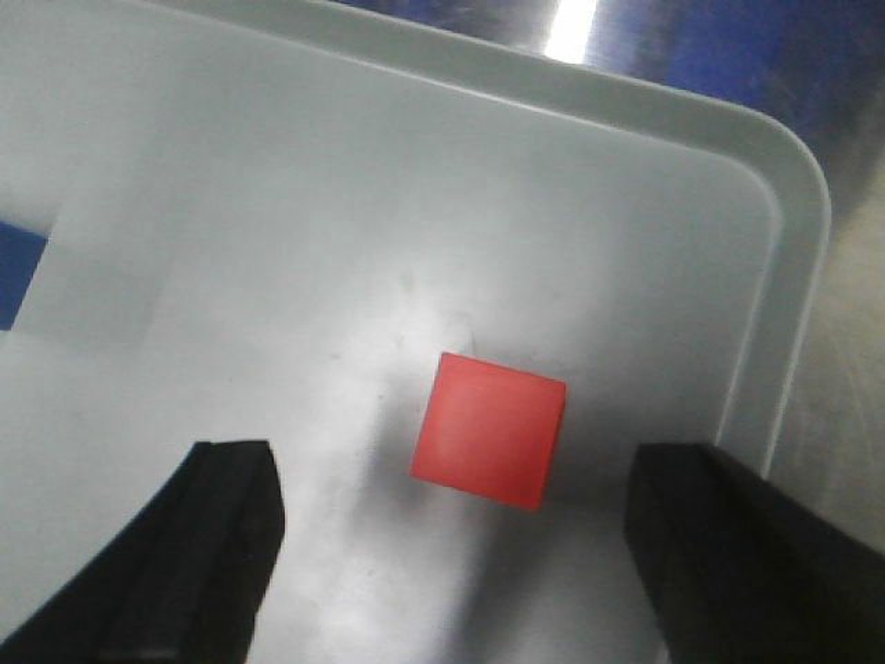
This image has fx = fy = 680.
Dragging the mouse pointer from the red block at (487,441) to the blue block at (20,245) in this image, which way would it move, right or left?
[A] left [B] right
[A]
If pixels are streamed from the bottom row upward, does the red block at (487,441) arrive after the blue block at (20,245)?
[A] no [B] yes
[A]
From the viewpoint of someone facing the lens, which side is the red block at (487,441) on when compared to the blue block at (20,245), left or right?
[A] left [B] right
[A]
